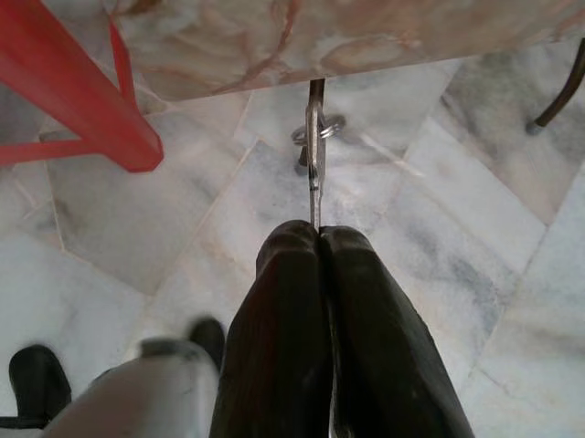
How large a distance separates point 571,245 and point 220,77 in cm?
72.6

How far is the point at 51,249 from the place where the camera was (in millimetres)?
607

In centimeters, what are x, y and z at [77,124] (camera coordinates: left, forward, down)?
(25.8, 44.7, -11.0)

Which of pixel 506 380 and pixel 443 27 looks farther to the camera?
pixel 506 380

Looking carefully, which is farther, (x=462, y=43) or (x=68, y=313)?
(x=68, y=313)

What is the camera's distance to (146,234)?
2.043 ft

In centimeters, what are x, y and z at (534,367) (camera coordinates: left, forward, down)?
(-44.9, 66.8, 27.9)

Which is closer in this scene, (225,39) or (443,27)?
(225,39)

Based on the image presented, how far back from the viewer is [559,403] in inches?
26.12

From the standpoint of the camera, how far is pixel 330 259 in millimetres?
76

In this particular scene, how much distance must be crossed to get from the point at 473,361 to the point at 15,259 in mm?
803

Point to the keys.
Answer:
[316,154]

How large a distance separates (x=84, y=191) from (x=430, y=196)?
613 millimetres

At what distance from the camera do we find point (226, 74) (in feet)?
1.256

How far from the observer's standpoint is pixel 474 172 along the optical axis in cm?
70.4

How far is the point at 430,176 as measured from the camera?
69.3 cm

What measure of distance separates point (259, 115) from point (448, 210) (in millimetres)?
393

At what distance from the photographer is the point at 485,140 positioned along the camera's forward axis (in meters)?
0.716
